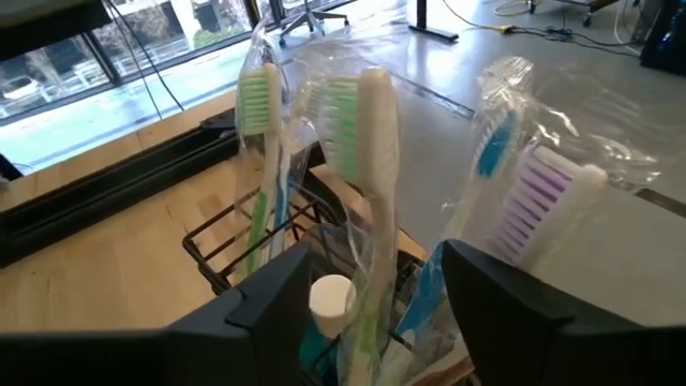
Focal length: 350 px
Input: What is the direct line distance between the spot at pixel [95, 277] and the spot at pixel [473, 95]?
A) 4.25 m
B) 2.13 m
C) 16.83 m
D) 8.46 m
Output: B
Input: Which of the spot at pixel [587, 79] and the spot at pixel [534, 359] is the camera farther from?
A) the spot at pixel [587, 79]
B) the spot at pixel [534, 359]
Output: A
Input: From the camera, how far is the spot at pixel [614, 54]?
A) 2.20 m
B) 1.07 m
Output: A
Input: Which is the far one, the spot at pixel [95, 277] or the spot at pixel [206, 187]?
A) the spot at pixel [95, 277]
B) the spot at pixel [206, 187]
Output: B
